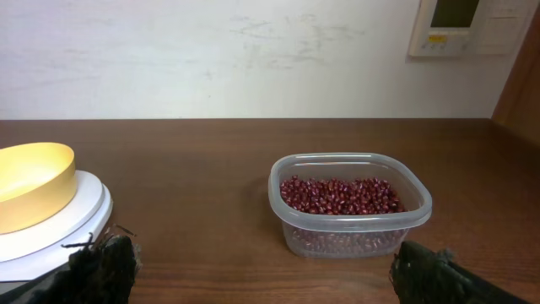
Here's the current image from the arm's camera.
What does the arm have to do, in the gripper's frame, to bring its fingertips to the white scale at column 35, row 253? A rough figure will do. left: 23 centimetres; down: 13 centimetres; forward: 13 centimetres
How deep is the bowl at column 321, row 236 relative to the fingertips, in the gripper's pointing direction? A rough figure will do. 14 centimetres
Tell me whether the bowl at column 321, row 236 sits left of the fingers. nope
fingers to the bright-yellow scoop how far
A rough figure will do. 28 centimetres
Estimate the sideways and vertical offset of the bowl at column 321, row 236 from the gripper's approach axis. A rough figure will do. right: 5 centimetres; down: 12 centimetres
